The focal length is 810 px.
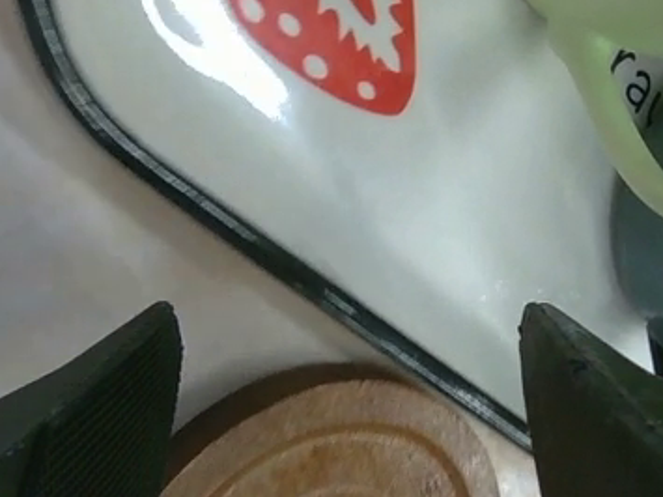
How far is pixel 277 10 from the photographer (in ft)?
0.548

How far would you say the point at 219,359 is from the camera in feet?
0.582

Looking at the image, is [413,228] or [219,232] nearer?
[219,232]

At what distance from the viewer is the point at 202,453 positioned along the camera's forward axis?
0.550ft

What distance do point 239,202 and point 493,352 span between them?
0.086m

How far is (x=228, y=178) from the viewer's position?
0.557 ft

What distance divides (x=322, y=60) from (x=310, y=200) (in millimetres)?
31

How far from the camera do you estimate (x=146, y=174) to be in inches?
6.27

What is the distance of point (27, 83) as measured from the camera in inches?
5.80

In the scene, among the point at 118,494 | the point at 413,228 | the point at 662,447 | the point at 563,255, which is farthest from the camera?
the point at 563,255

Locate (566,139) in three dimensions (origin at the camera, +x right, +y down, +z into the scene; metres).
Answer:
(0.064, -0.030, 0.217)

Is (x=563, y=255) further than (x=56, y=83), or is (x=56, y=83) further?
(x=563, y=255)

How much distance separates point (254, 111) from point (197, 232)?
0.028 m

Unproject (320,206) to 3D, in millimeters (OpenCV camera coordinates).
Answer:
(-2, -10, 182)

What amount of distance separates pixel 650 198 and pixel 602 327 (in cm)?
9.4

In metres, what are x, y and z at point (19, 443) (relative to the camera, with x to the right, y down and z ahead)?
(-0.032, 0.020, 0.085)

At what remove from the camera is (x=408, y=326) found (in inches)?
7.90

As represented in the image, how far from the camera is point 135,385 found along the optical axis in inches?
4.66

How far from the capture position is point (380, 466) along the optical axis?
194 mm

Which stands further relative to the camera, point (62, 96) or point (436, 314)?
point (436, 314)

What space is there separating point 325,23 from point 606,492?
11.3 centimetres

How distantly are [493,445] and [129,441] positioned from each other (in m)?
0.134

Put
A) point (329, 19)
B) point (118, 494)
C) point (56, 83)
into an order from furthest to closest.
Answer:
point (329, 19), point (56, 83), point (118, 494)
